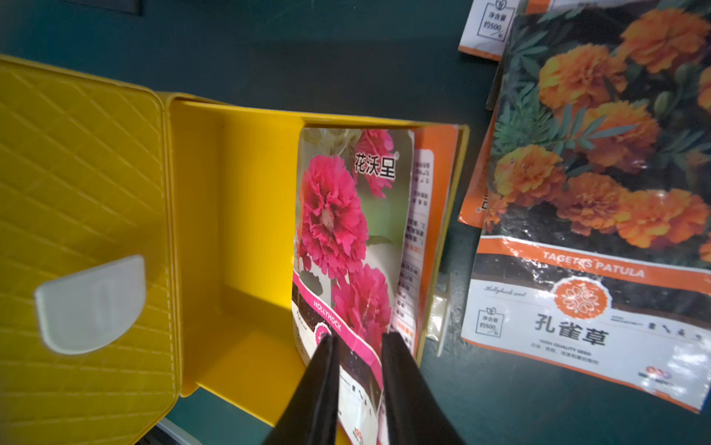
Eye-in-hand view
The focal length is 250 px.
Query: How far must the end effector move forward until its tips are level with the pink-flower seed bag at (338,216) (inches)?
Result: 1.9
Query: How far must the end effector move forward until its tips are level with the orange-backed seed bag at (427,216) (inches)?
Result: 0.9
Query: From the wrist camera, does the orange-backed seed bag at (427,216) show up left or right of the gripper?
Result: right
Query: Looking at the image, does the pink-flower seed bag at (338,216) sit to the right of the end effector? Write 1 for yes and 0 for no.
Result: 0
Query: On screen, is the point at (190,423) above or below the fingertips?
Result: below
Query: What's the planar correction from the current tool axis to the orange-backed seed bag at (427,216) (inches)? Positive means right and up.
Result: 0.9, 1.8
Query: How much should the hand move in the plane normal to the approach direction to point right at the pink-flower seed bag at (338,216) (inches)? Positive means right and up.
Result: -0.5, 1.2
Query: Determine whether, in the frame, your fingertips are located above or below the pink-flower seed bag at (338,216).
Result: below
